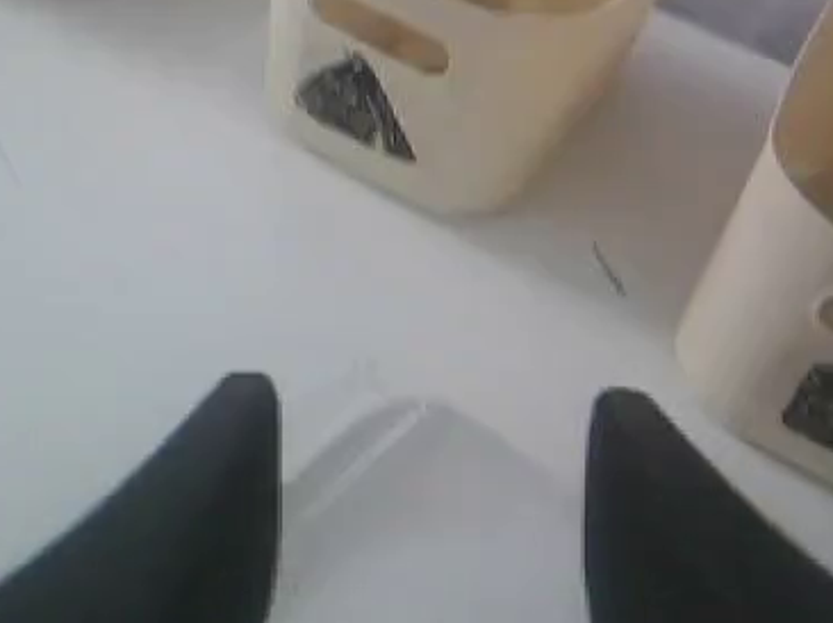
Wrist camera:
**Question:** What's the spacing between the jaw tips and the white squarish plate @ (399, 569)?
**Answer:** 0.353 meters

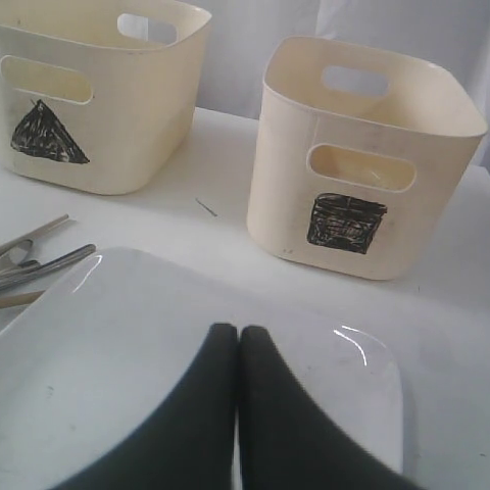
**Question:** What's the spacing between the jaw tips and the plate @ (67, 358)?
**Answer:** 0.251 meters

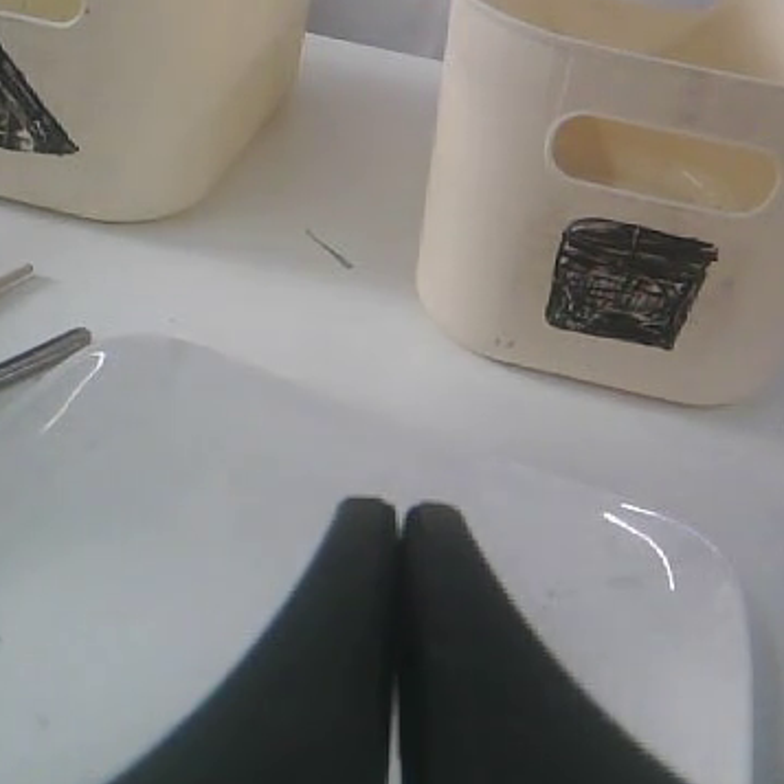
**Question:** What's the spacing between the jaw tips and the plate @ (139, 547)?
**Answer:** 0.252 meters

